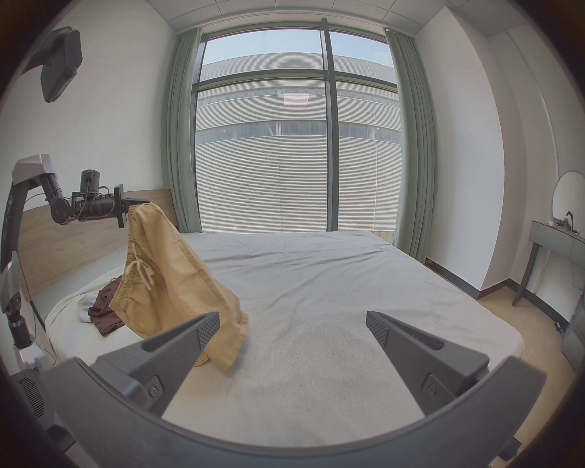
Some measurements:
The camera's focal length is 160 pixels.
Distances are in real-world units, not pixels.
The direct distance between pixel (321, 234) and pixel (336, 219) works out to 0.23 m.
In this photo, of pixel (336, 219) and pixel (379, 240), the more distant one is pixel (336, 219).
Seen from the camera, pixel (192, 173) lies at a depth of 1.32 m.
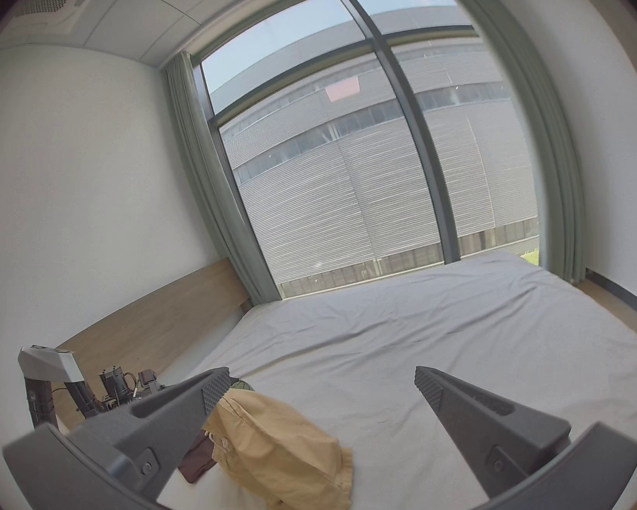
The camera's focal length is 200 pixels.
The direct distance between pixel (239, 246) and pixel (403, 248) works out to 1.22 m.
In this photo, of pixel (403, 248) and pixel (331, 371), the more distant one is pixel (403, 248).
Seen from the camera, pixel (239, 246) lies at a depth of 1.48 m.
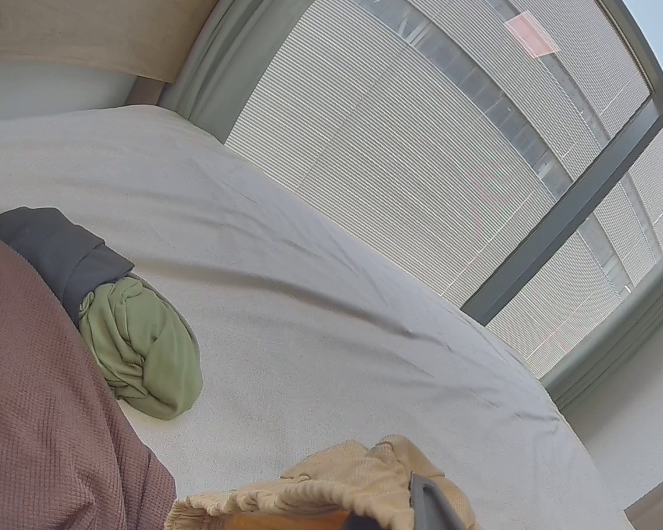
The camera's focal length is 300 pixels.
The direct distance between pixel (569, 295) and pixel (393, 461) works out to 1.76 m.
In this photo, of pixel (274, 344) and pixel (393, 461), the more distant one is pixel (274, 344).
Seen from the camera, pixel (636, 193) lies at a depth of 1.09 m.
